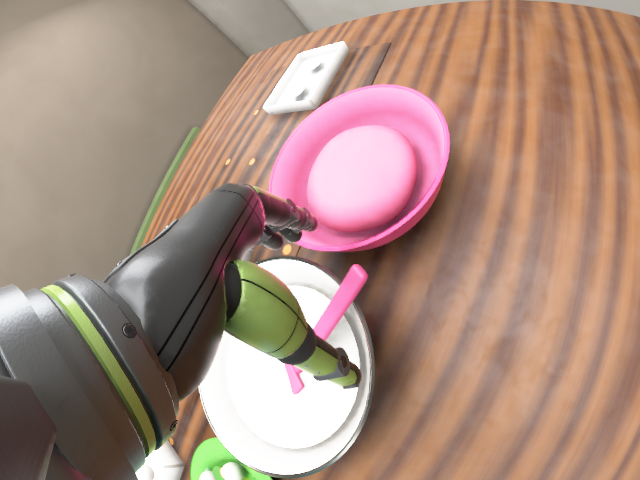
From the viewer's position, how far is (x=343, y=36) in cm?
60.3

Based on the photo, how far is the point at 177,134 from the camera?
142.0 cm

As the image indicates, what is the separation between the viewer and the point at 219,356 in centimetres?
36.8

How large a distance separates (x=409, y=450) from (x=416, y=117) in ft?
1.29

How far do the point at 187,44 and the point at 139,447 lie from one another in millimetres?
1875

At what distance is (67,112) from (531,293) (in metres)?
1.74

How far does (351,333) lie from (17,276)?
164.9cm

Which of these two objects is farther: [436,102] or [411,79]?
[411,79]

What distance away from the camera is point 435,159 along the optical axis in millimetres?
310

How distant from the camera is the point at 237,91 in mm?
810

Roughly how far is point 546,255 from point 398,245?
0.574 feet

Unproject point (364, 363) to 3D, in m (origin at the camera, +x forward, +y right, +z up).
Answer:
(0.276, 0.046, -0.129)

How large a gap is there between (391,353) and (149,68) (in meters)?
1.71

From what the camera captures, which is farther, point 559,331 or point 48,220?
point 48,220

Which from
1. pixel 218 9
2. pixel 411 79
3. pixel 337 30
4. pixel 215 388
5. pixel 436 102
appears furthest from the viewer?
pixel 218 9

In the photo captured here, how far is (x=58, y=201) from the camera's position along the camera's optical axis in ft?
3.22

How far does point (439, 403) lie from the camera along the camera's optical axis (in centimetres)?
24.0

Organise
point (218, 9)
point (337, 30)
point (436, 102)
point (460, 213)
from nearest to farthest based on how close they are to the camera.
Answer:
point (460, 213) < point (436, 102) < point (337, 30) < point (218, 9)

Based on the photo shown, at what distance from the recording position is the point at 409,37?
468 mm

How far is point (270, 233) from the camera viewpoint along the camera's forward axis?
0.22 meters

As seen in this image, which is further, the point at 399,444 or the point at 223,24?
the point at 223,24

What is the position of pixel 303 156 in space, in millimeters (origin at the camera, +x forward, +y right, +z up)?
(412, -25, 124)

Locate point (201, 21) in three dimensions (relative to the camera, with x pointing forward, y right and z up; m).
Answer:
(1.282, -0.727, 1.341)
